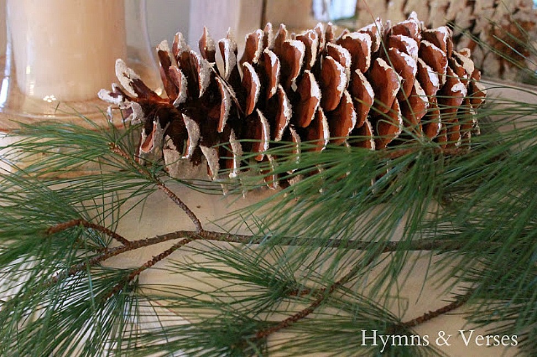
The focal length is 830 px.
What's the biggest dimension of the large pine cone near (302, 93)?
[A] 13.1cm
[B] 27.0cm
[B]
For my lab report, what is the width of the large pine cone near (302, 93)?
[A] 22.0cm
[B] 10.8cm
[B]
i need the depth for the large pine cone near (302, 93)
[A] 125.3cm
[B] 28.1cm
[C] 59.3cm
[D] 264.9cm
[C]
